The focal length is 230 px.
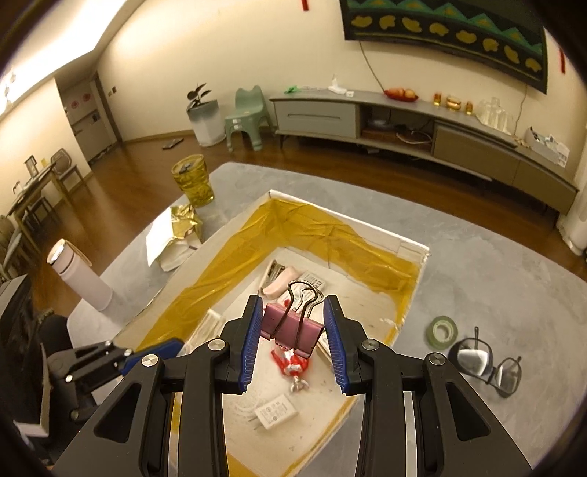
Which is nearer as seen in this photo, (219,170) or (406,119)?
(219,170)

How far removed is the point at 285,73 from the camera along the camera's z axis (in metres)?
1.446

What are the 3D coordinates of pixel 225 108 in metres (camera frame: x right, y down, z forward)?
(-0.668, -1.391, 1.982)

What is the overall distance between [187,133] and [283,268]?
3027mm

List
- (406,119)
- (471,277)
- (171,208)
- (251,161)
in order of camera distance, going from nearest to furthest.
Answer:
(471,277), (171,208), (406,119), (251,161)

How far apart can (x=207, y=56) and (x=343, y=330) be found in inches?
100.34

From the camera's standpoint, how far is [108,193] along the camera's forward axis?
1943 mm

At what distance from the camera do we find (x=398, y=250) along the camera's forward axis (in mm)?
229

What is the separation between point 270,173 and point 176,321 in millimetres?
447

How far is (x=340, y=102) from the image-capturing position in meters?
1.162

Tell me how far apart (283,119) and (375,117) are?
0.657 metres

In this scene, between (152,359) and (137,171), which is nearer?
(152,359)

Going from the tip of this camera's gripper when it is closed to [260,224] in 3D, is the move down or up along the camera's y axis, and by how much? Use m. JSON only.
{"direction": "up", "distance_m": 0.062}

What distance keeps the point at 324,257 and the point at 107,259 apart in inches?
61.88

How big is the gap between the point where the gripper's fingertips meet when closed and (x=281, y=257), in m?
0.237

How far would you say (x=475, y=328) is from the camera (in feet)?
0.737

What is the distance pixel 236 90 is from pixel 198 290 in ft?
7.094

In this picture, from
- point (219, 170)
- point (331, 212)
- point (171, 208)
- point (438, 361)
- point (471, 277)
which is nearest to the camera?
point (438, 361)

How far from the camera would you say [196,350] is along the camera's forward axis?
0.240ft

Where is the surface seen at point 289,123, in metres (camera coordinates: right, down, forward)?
(-0.005, -0.856, 1.468)

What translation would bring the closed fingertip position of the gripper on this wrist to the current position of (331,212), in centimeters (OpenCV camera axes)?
(4.7, -7.2, 13.0)

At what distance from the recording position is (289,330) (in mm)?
120

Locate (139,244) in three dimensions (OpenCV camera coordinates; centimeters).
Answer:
(-37.2, 0.4, 47.0)

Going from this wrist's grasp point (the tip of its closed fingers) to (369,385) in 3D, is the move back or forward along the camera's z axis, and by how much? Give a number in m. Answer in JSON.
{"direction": "back", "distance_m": 0.064}

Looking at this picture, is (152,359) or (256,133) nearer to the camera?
(152,359)

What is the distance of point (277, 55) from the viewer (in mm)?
1345

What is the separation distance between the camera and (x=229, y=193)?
0.544 m
